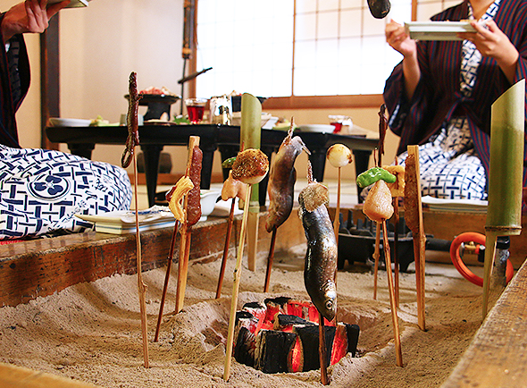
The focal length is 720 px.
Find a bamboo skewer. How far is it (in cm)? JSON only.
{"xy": [126, 163], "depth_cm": 101.7}
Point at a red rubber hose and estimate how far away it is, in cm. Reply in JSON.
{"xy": [462, 265], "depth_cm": 144.4}
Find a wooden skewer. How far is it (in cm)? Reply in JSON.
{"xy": [140, 272], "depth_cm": 103.9}
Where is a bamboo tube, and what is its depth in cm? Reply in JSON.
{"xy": [252, 141], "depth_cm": 129.9}
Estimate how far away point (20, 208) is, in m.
1.53
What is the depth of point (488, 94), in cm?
236.0
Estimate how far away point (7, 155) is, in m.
1.65
